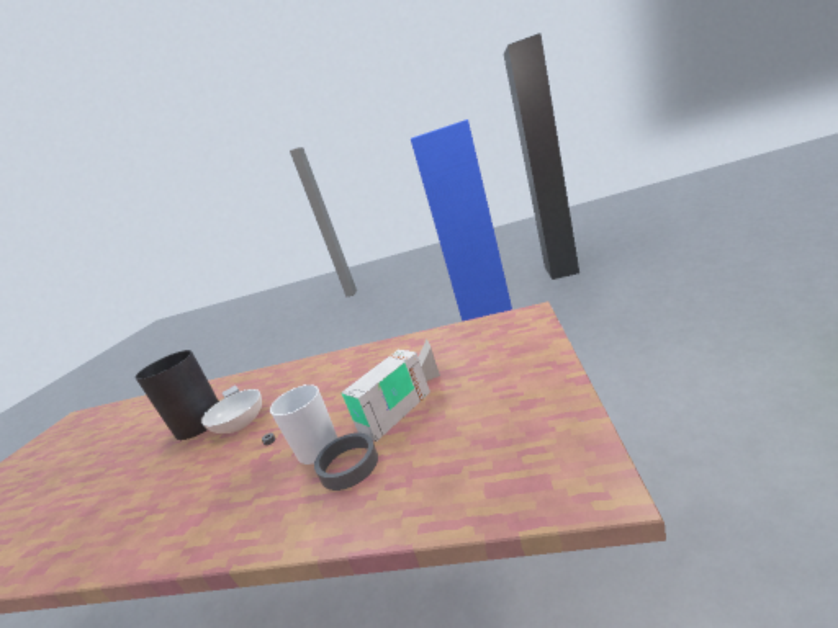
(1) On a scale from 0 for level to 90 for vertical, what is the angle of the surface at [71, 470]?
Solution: 0°
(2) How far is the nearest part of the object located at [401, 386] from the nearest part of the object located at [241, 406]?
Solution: 0.26m
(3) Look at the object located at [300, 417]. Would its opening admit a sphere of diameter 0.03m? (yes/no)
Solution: yes
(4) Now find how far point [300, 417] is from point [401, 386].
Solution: 0.17m
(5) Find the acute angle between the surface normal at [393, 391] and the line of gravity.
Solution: 90°
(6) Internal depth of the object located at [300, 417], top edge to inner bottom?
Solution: 0.10m
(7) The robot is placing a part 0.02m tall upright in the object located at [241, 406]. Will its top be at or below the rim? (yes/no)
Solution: yes
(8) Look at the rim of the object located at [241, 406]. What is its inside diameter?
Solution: 0.11m
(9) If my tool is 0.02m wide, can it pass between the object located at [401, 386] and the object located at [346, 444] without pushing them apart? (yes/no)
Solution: no
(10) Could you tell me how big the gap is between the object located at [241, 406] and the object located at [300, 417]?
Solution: 0.16m
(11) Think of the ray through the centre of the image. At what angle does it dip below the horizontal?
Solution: 21°
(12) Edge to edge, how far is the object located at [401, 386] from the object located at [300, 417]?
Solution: 0.03m
